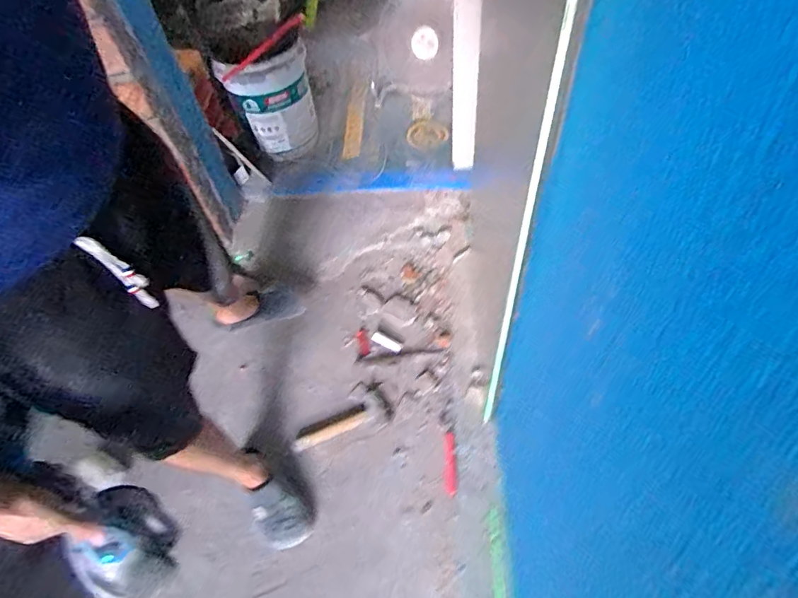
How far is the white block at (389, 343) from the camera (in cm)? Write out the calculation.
Edge pixels: (372, 334), (400, 350)
Physical span ≈ 8.6 cm
Span in the image = sqrt((400 - 372)^2 + (350 - 334)^2) = 32 px
Focal length ≈ 450 px
Distance = focal length * physical span / span in the image = 450 * 8.6 / 32 = 120.9 cm
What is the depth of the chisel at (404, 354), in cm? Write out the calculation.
Edge pixels: (355, 362), (444, 351)
Physical span ≈ 23.2 cm
Span in the image = sqrt((444 - 355)^2 + (362 - 351)^2) = 90 px
Distance = focal length * physical span / span in the image = 450 * 23.2 / 90 = 116.0 cm
